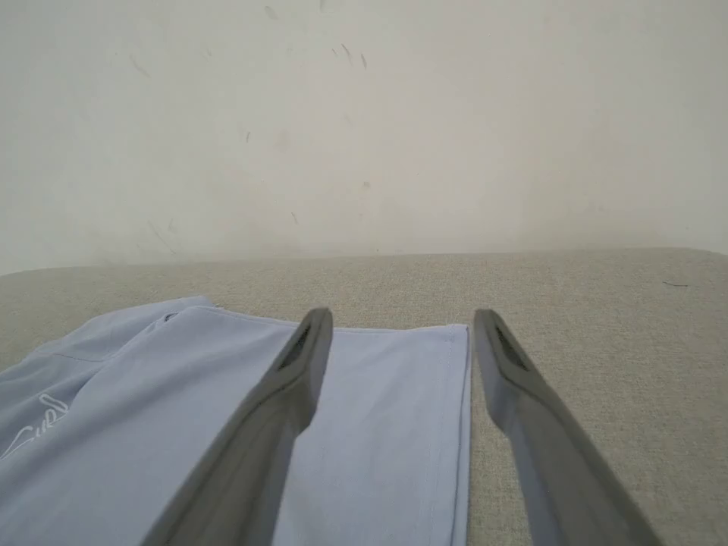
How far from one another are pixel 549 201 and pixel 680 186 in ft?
0.532

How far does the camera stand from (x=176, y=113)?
53.5 cm

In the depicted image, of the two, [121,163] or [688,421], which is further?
[121,163]

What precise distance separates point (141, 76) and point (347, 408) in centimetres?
51.6

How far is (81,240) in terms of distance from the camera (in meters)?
0.742

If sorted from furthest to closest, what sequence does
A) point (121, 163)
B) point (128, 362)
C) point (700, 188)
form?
point (121, 163) → point (700, 188) → point (128, 362)

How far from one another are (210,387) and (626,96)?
0.512 metres

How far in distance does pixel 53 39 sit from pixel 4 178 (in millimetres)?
316

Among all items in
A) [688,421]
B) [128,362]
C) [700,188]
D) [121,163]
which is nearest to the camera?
[688,421]

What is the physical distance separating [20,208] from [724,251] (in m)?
1.165

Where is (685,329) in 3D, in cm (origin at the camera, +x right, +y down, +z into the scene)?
(26.1, 4.6, 27.3)

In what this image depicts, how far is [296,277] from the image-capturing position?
43.3 cm

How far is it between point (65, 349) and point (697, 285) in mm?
605

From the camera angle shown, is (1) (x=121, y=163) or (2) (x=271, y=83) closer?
(2) (x=271, y=83)

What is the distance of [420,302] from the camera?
34.9 centimetres

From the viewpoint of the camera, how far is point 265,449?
0.226ft

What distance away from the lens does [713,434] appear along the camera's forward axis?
0.665ft

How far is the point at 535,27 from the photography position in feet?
1.225

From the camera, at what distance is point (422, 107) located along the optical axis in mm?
451

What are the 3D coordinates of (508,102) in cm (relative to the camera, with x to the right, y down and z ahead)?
(17.0, -20.1, 42.4)

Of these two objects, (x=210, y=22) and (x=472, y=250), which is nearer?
(x=210, y=22)

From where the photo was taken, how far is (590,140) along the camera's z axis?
0.426 meters

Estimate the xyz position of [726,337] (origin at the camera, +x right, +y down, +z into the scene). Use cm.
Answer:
(28.8, 5.1, 26.2)
